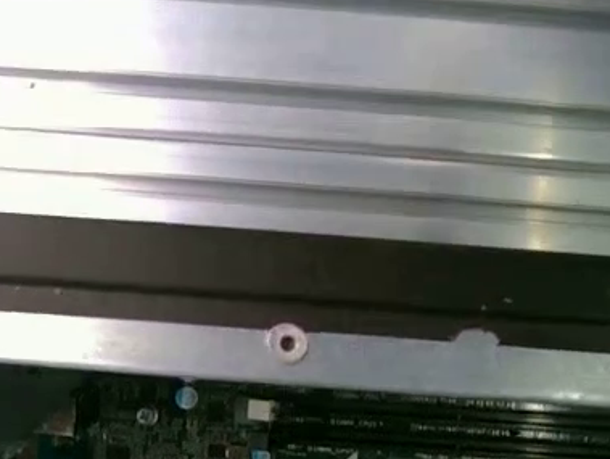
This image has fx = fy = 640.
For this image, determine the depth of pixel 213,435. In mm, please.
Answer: Around 219mm.
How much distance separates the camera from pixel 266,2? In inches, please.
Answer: Around 10.3in.
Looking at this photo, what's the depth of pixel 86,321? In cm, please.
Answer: Around 7.6cm.
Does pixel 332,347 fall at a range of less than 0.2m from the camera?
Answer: Yes.
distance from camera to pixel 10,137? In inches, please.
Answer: Around 10.0in.
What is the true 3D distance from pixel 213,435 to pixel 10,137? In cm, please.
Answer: Around 14.2cm.
